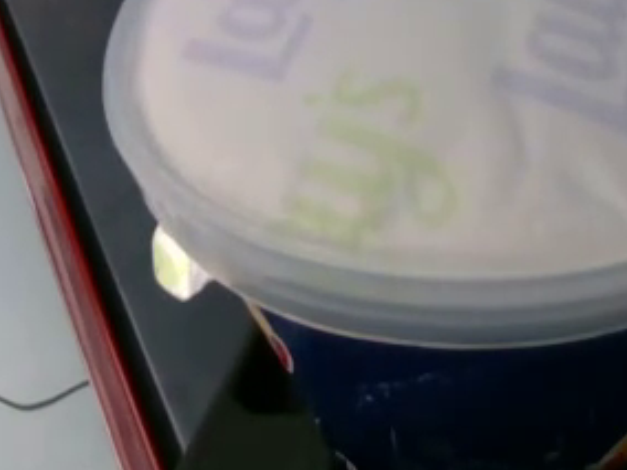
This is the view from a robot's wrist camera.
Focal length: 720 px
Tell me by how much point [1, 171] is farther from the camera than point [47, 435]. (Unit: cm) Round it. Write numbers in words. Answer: thirty-seven centimetres
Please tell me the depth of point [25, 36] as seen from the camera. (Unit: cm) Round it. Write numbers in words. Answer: forty-eight centimetres
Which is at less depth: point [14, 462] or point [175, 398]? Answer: point [175, 398]
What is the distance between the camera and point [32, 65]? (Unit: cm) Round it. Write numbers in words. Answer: forty-six centimetres
